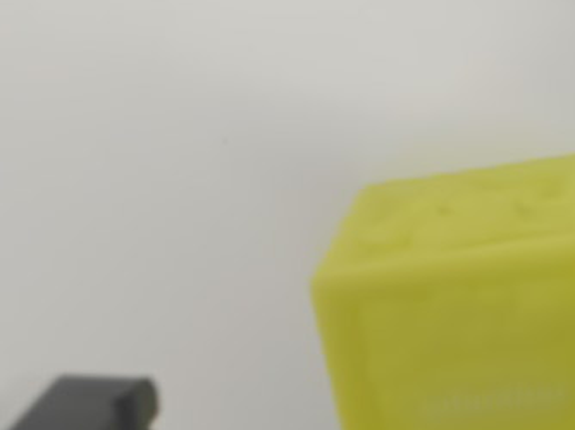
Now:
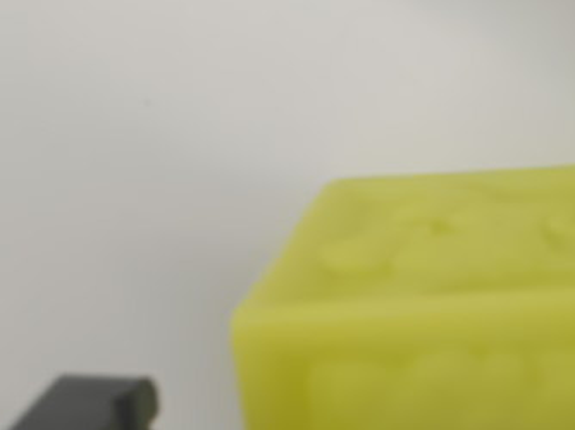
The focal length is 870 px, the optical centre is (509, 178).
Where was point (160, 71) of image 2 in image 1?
[240, 111]
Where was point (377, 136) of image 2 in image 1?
[402, 145]
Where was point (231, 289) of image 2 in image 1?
[303, 269]
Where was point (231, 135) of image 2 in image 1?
[294, 153]
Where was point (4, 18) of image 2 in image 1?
[124, 83]
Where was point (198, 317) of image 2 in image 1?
[280, 292]
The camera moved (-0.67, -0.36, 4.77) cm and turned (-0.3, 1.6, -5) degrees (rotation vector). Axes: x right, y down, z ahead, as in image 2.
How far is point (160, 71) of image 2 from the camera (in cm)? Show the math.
Match in image 1: (240, 111)
Lens distortion: small
Without the rotation = (240, 111) rotated by (0.3, -1.6, 5) degrees = (220, 81)
Shift in x = 220 - 160 = 60 px
Pixels from centre = 220 - 509 = -289 px
Depth = (focal length · move right - pixels from centre · move ahead) / shift = (870 · (-0.67) - (-289) · 4.77) / 60 = (-582.9 - (-1378.53)) / 60 = 795.63 / 60 = 13.3 cm
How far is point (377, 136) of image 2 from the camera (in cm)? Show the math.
Match in image 1: (402, 145)
Lens distortion: small
Without the rotation = (402, 145) rotated by (0.3, -1.6, 5) degrees = (381, 130)
Shift in y = 130 - 136 = -6 px, too small to triangulate
Depth by eye ≈ 14.1 cm
